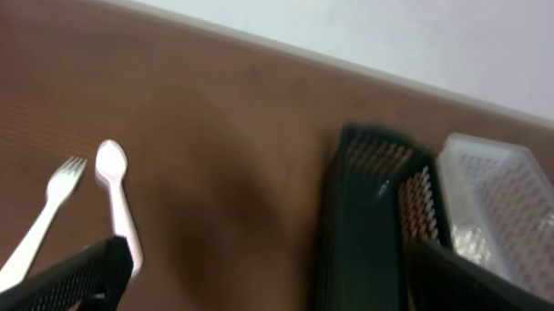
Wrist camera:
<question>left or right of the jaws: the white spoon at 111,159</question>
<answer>Left</answer>
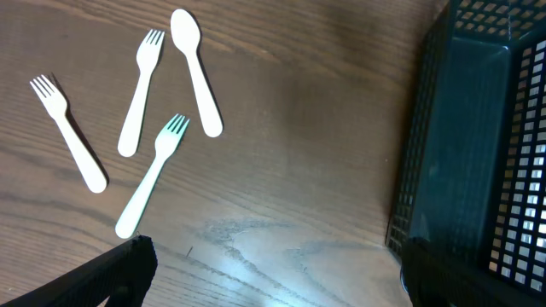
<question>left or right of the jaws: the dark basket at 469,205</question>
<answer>Right</answer>
